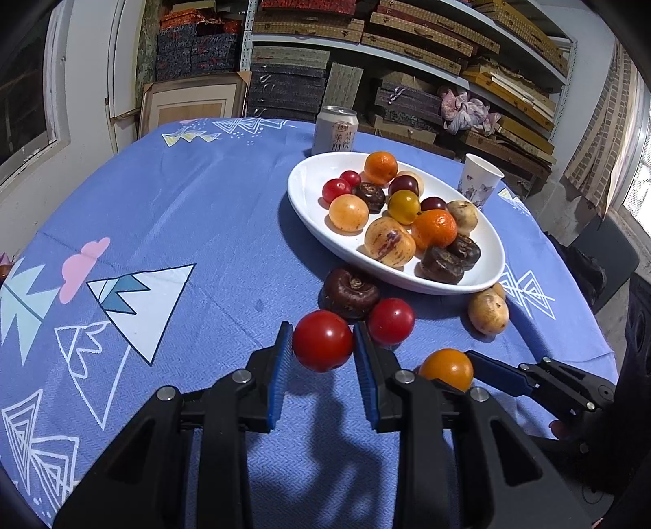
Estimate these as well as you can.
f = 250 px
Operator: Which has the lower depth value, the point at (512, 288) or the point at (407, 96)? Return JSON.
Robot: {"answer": "point at (512, 288)"}
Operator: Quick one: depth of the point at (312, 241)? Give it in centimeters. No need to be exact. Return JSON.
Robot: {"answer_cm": 23}
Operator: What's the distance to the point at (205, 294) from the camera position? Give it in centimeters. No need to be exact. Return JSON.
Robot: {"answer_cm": 17}
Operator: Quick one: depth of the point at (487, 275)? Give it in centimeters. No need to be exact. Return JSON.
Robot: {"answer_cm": 21}
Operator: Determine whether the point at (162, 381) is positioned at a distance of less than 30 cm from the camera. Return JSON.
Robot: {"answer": true}
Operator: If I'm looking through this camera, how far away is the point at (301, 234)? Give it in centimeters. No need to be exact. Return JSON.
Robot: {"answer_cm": 24}
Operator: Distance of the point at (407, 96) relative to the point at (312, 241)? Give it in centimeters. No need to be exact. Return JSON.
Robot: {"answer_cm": 125}
